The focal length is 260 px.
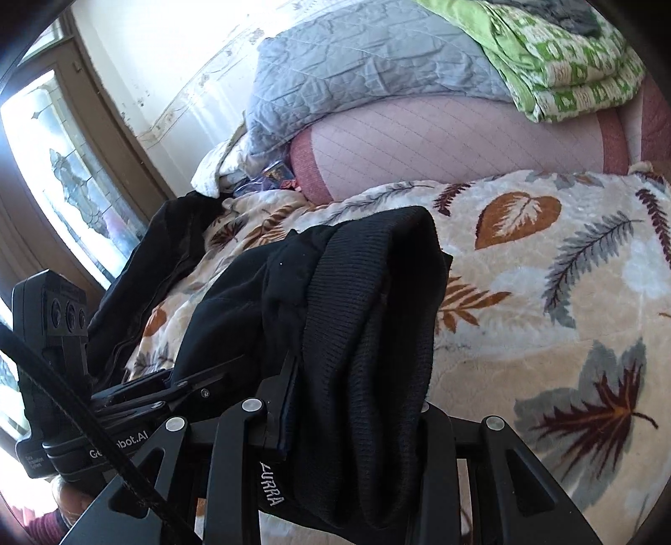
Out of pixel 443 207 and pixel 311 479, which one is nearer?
pixel 311 479

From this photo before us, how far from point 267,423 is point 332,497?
43 millimetres

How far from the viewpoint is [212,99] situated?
28.19 inches

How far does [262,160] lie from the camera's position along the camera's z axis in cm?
57.7

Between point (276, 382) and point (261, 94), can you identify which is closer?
point (276, 382)

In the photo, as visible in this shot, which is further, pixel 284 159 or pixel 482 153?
pixel 284 159

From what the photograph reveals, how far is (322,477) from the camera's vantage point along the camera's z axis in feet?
0.260

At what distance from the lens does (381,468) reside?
0.073m

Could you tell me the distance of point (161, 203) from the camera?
102.0cm

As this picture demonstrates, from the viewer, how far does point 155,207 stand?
998 mm

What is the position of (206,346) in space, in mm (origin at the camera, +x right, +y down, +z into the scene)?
(-77, 36, 143)

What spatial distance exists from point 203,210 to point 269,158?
27.5 cm

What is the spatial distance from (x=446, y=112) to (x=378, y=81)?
13.3cm

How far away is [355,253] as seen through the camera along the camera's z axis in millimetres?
96

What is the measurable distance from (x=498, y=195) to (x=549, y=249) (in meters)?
0.143

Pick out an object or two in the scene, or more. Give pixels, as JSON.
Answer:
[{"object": "ribbed knit band", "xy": [369, 302]}]

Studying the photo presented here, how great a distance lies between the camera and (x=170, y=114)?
0.792 meters

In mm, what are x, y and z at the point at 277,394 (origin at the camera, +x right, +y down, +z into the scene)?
(-19, 38, 86)
